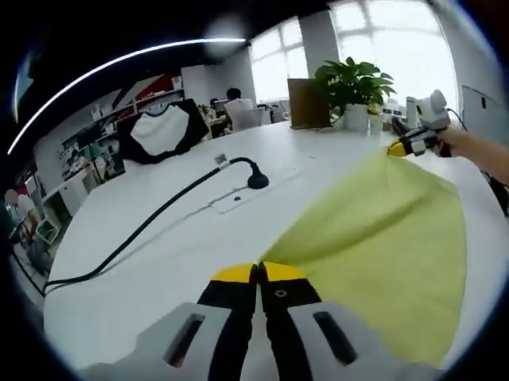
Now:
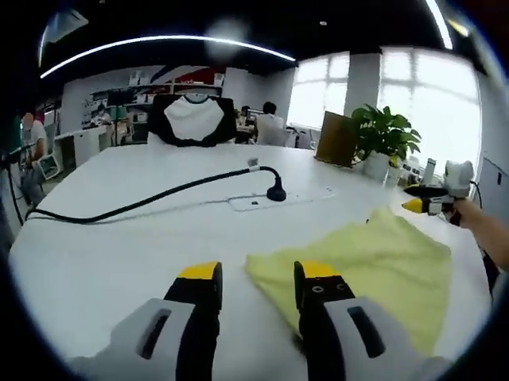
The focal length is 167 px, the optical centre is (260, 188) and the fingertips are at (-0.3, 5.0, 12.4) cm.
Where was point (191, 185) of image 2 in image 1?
[170, 202]
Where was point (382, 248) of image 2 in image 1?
[379, 205]
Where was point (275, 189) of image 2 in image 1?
[254, 177]
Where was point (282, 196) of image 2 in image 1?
[264, 181]
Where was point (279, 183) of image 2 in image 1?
[256, 170]
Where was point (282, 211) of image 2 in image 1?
[268, 196]
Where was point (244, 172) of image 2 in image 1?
[216, 172]
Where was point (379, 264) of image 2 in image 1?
[379, 224]
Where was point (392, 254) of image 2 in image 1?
[389, 209]
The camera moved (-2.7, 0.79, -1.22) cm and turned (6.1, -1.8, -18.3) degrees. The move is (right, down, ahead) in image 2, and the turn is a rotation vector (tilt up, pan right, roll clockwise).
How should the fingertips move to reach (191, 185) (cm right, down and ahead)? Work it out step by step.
Same point in image 1: (170, 202)
Lens distortion: too large to triangulate
Estimated depth: about 22.7 cm
Right of the camera: about -9.9 cm
Down from the camera: about -0.5 cm
Offset = (right, down, depth) - fingertips = (-9.9, -0.5, 22.7) - (-0.3, 5.0, 12.4) = (-9.6, -5.5, 10.3) cm
Between the fingers? no
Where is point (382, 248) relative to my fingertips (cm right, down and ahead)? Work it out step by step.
Same point in image 1: (379, 205)
Lens distortion: too large to triangulate
Estimated depth: about 19.2 cm
Right of the camera: about 18.7 cm
Down from the camera: about 9.1 cm
Offset = (right, down, depth) - fingertips = (18.7, 9.1, 19.2) - (-0.3, 5.0, 12.4) = (19.0, 4.1, 6.8) cm
Between the fingers? no
